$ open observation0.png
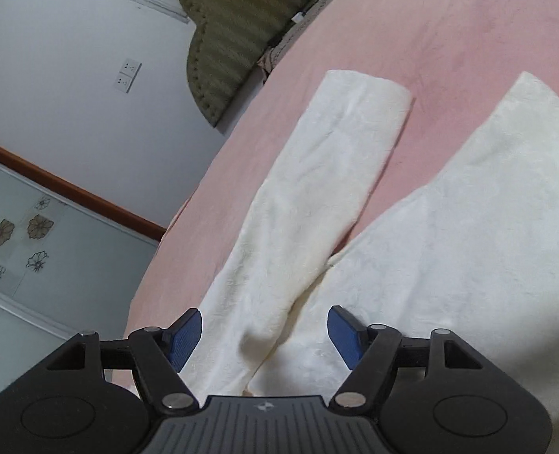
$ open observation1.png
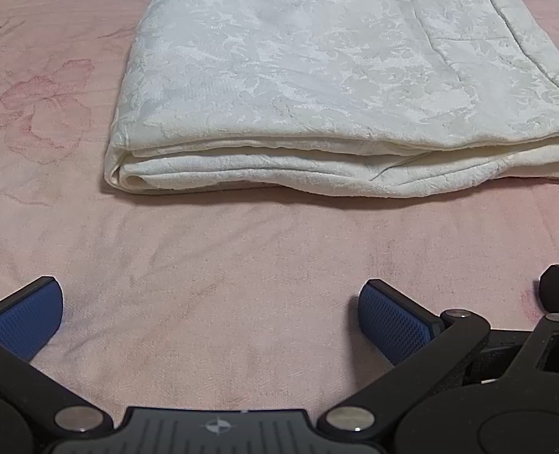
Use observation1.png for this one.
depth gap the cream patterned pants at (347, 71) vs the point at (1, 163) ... 5.1 centimetres
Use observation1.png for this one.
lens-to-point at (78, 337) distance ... 14.0 centimetres
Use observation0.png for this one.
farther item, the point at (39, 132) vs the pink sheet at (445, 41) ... the point at (39, 132)
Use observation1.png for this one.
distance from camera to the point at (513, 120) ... 21.3 centimetres
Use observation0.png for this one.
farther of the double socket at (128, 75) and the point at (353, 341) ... the double socket at (128, 75)
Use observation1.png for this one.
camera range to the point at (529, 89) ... 23.9 centimetres
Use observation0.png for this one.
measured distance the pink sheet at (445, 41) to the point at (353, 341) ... 22.3 centimetres
